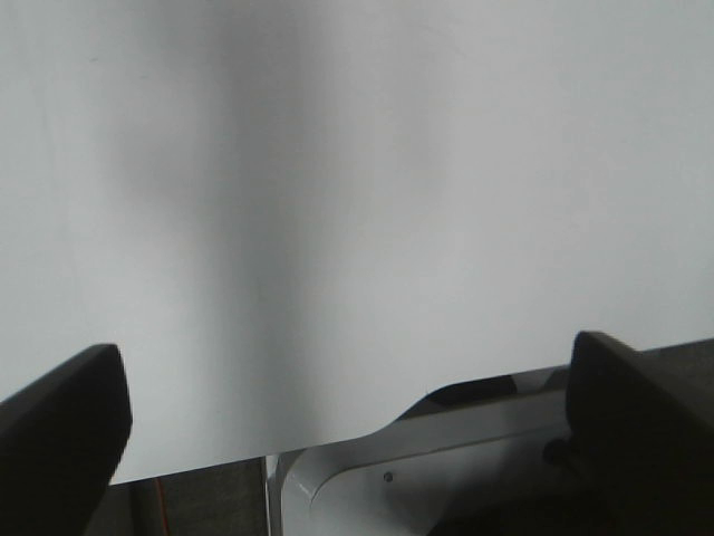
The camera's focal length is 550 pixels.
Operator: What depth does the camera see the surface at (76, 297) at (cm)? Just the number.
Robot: 24.8
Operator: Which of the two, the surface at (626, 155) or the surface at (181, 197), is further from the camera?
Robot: surface at (626, 155)
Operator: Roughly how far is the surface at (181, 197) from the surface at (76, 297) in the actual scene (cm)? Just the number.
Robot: 6.5
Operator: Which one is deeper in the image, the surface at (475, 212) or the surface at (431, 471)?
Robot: surface at (431, 471)
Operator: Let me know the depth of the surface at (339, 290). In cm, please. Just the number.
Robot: 27.6
